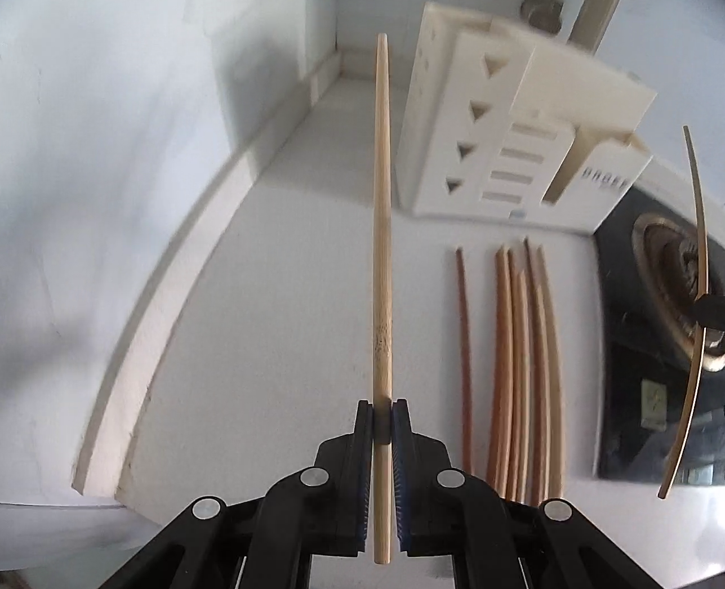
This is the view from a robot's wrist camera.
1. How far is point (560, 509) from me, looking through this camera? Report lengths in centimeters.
5.4cm.
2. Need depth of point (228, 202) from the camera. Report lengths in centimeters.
26.9cm.
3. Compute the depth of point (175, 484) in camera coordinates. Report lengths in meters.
0.175m.
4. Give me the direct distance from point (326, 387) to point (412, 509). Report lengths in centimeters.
15.7cm.
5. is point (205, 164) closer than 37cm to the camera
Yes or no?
Yes.
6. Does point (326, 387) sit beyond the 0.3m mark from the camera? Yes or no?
No.
